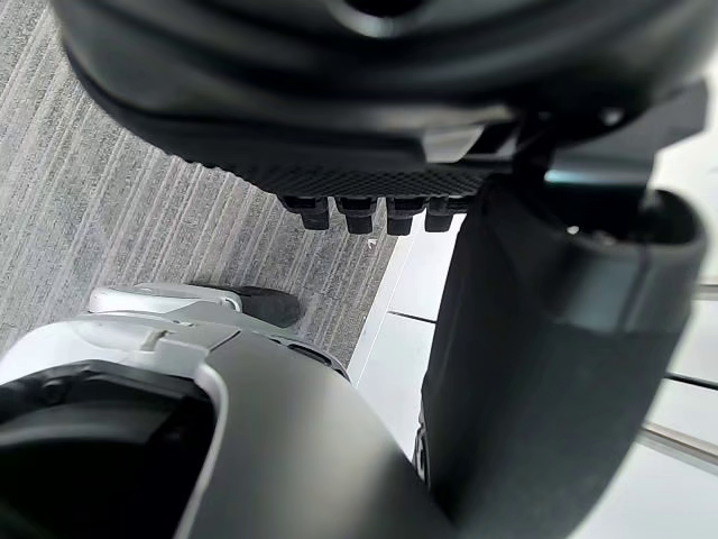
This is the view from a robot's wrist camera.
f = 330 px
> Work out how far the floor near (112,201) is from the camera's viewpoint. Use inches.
The depth is 20.4 inches.
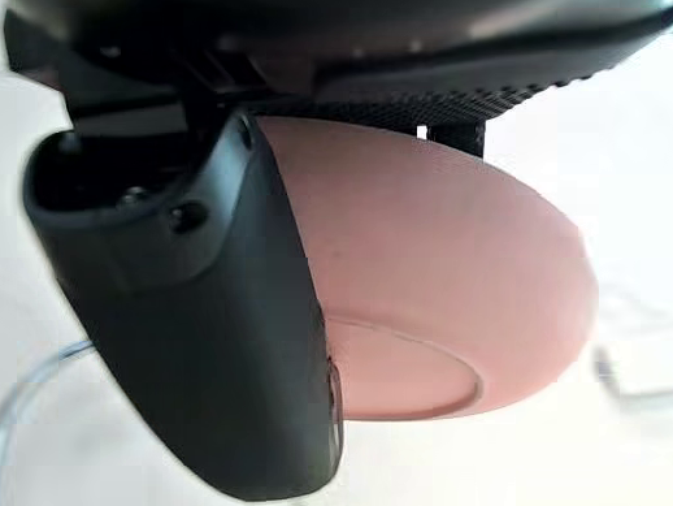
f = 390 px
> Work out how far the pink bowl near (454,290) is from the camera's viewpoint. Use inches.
The depth is 3.6 inches.
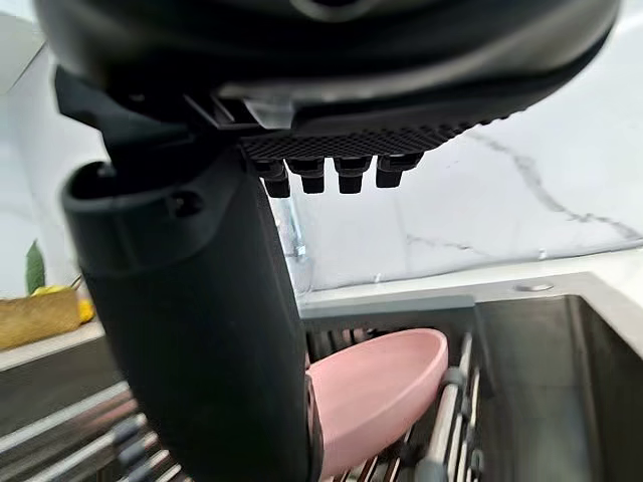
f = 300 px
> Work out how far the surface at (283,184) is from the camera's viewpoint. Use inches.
The depth is 5.0 inches.
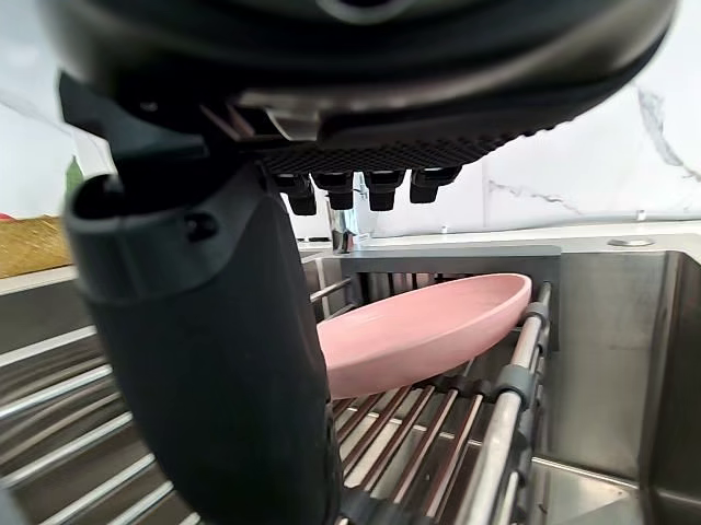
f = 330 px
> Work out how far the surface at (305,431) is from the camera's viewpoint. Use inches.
The depth is 2.5 inches.
